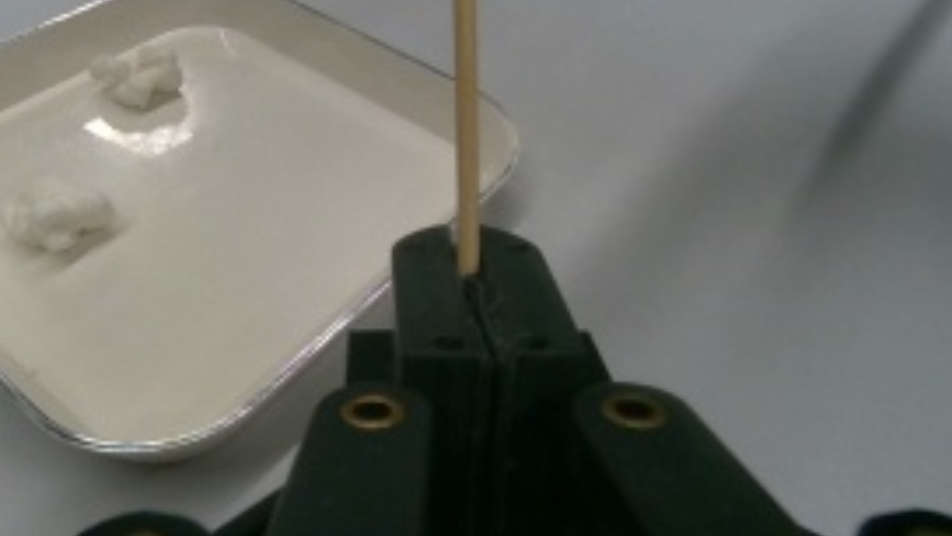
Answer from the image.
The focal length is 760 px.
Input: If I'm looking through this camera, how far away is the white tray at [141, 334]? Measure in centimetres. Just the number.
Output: 18.3
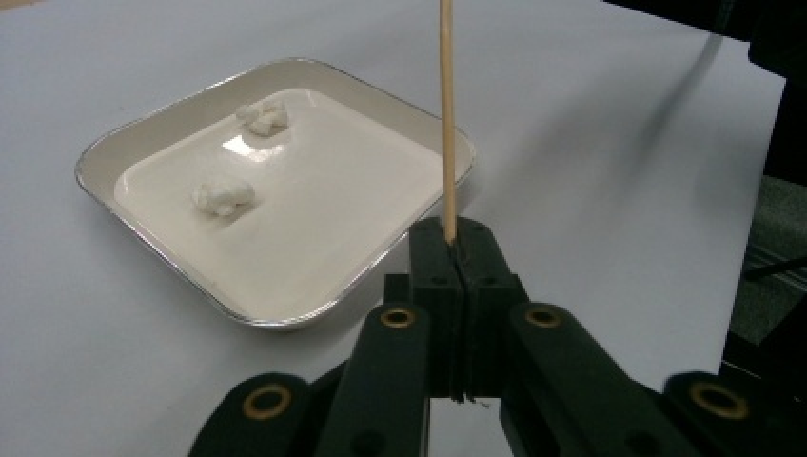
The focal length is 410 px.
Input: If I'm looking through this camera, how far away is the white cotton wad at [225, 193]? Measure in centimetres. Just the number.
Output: 18.6
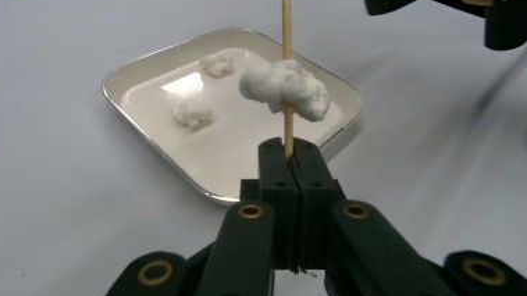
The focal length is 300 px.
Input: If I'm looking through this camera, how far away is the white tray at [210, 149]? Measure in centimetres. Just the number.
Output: 20.0
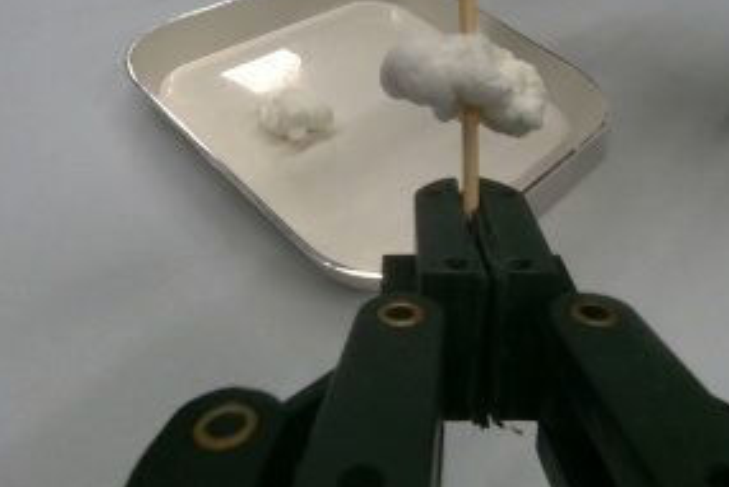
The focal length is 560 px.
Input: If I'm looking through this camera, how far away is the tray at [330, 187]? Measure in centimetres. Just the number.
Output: 19.7
